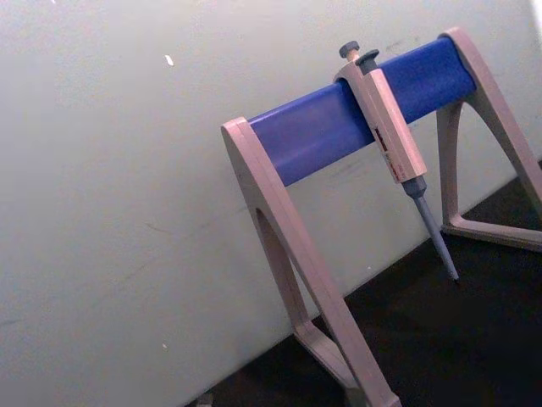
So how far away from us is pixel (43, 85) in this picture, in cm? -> ~29.9 centimetres
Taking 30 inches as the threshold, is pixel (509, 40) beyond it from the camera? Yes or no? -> no
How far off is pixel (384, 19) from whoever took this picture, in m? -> ~0.404 metres
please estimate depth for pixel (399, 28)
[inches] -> ~16.3 inches
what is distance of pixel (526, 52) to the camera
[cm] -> ~48.6 centimetres
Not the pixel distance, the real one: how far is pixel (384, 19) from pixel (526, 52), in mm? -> ~250 millimetres
